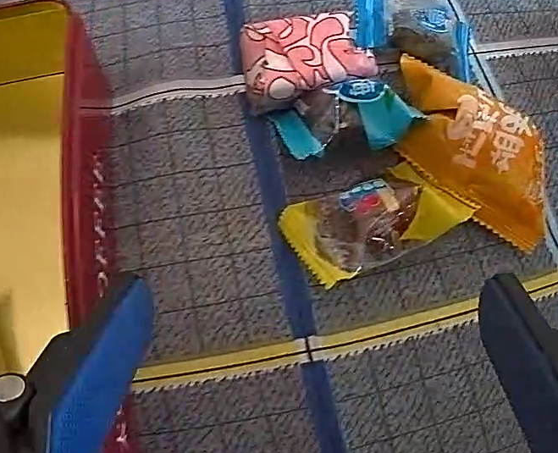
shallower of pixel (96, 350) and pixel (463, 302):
pixel (96, 350)
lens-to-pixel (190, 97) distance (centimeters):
20.4
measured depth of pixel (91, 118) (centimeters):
17.0
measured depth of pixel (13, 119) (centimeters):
20.2
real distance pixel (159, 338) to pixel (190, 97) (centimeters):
9.5
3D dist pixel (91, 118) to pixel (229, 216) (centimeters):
6.0
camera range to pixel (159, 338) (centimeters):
17.4
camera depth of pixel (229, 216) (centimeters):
18.9
